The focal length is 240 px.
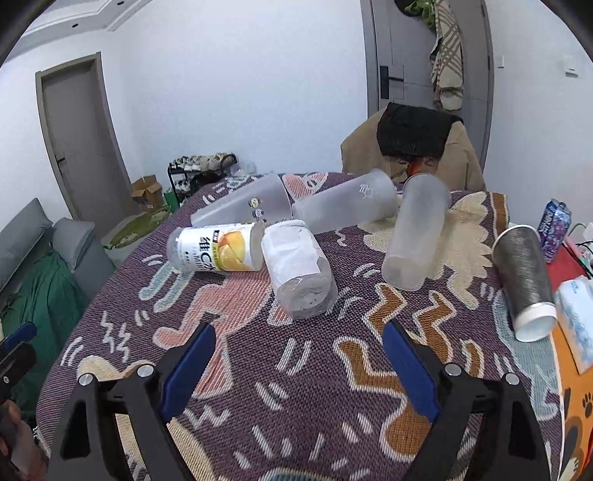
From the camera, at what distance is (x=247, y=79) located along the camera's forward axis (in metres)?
1.40

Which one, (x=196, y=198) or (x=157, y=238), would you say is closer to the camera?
(x=157, y=238)

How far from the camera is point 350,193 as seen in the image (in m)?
0.34

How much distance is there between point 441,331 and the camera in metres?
0.20

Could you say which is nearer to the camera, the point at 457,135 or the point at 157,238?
the point at 157,238

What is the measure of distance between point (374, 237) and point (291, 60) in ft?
4.99

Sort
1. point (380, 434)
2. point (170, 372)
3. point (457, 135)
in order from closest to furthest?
point (170, 372), point (380, 434), point (457, 135)

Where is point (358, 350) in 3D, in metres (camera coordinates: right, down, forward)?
(0.060, 0.105, 0.205)

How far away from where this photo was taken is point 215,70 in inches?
54.37

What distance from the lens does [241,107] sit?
5.059ft

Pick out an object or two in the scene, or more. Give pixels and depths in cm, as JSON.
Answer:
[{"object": "orange-labelled cup", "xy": [218, 247], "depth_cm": 27.3}, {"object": "desk", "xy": [299, 378], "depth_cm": 18.7}]

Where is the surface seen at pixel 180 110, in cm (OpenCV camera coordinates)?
(-99.2, -113.8, 164.4)

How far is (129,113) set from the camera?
1721 mm

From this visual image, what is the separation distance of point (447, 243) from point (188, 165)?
1.92 metres

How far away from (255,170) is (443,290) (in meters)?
1.79

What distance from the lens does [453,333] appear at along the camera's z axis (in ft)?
0.65

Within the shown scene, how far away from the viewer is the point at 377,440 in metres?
0.13

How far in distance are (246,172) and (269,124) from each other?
0.43 metres
